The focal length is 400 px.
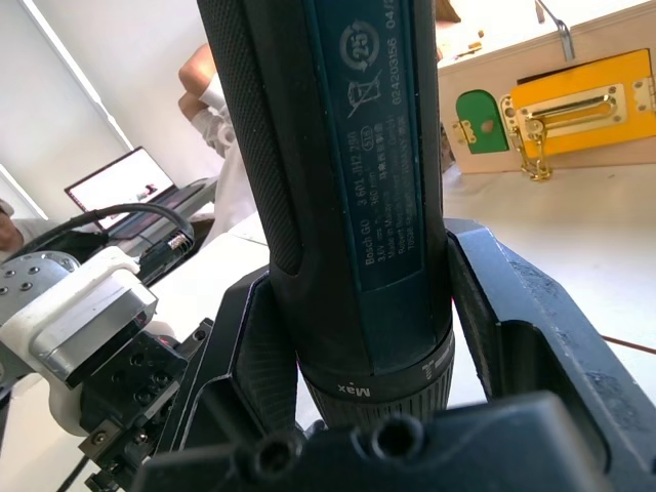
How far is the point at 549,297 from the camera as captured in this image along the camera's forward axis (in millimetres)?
61

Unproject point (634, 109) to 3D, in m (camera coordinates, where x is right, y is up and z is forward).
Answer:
(0.254, 0.109, 0.327)

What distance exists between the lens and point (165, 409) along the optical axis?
0.167 metres

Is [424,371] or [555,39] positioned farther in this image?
[555,39]

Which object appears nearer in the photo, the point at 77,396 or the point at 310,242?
the point at 310,242

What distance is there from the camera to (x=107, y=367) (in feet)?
0.520

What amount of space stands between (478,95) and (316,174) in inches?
16.09

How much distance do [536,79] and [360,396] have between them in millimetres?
381

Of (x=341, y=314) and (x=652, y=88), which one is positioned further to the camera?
(x=652, y=88)

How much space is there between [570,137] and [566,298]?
1.234 ft

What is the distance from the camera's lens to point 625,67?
0.314m

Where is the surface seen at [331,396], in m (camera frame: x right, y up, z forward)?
(0.001, -0.032, 0.084)

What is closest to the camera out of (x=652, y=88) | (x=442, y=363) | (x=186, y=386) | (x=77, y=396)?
(x=186, y=386)

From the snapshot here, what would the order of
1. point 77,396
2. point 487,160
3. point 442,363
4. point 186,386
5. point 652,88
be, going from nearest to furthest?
point 186,386, point 442,363, point 77,396, point 652,88, point 487,160

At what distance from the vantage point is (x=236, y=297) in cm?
7.6

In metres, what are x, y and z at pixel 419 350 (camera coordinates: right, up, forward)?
(0.018, -0.021, 0.078)

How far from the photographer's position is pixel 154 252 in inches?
7.01

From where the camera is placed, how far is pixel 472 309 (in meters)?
0.065

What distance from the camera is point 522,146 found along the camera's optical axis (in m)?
0.403

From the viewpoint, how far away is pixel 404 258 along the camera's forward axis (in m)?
0.067

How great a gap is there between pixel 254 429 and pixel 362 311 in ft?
0.085

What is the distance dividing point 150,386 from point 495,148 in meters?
0.404
